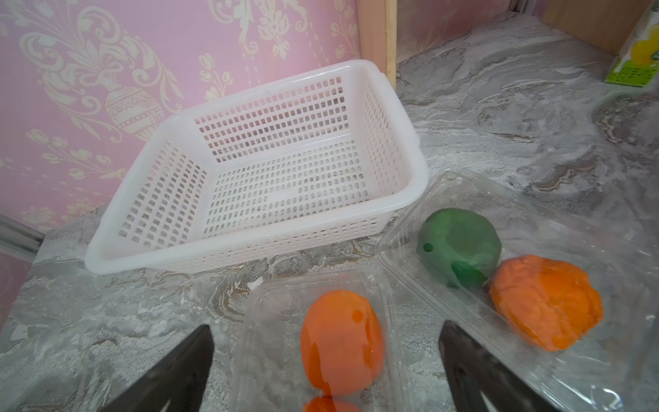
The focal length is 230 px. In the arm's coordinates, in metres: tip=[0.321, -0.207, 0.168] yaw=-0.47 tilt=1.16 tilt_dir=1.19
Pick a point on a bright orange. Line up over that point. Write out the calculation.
Bright orange: pixel (342, 339)
Going straight down, the gripper lands at: (352, 363)
Gap right in the picture ≈ -0.007 m
Gap up in the picture ≈ 0.013 m
Picture right, in the arm's axes = (cos(yaw), sin(yaw)) = (cos(-0.47), sin(-0.47)) = (0.892, -0.453)
Picture up, in the arm's axes = (-sin(yaw), cos(yaw)) = (0.453, 0.892)
Move = gap right × picture right + gap up × picture up = -0.007 × (0.892, -0.453) + 0.013 × (0.453, 0.892) = (0.000, 0.015) m
New position = tip + move = (0.321, -0.207) + (0.000, 0.015) = (0.321, -0.192) m
Distance to move = √(0.000² + 0.015²) = 0.015 m
Lined up before moving (within 0.02 m)? 0.015 < 0.02, so yes
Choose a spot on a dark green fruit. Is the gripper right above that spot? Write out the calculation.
Dark green fruit: pixel (458, 248)
Going straight down, the gripper lands at: (352, 363)
Gap right in the picture ≈ 0.101 m
Gap up in the picture ≈ 0.080 m
Picture right, in the arm's axes = (cos(yaw), sin(yaw)) = (cos(-0.47), sin(-0.47)) = (0.892, -0.453)
Picture up, in the arm's axes = (-sin(yaw), cos(yaw)) = (0.453, 0.892)
Move = gap right × picture right + gap up × picture up = 0.101 × (0.892, -0.453) + 0.080 × (0.453, 0.892) = (0.126, 0.026) m
New position = tip + move = (0.321, -0.207) + (0.126, 0.026) = (0.447, -0.181) m
Distance to move = √(0.126² + 0.026²) = 0.129 m
Lined up (within 0.02 m)? 0.129 ≥ 0.02, so no
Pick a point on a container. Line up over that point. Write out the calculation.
Container: pixel (285, 168)
Going straight down, the gripper lands at: (352, 363)
Gap right in the picture ≈ -0.103 m
Gap up in the picture ≈ 0.273 m
Picture right, in the arm's axes = (cos(yaw), sin(yaw)) = (cos(-0.47), sin(-0.47)) = (0.892, -0.453)
Picture up, in the arm's axes = (-sin(yaw), cos(yaw)) = (0.453, 0.892)
Move = gap right × picture right + gap up × picture up = -0.103 × (0.892, -0.453) + 0.273 × (0.453, 0.892) = (0.032, 0.290) m
New position = tip + move = (0.321, -0.207) + (0.032, 0.290) = (0.353, 0.083) m
Distance to move = √(0.032² + 0.290²) = 0.292 m
Lined up before moving (within 0.02 m)? 0.292 ≥ 0.02, so no
